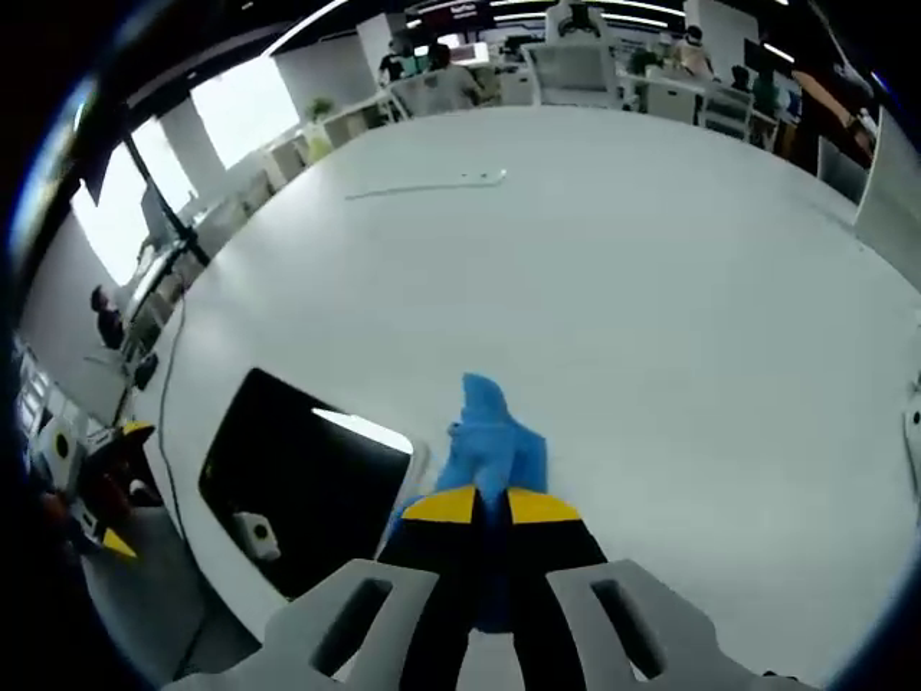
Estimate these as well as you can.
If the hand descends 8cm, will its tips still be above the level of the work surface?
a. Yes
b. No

b

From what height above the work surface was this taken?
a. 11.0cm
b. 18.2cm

b

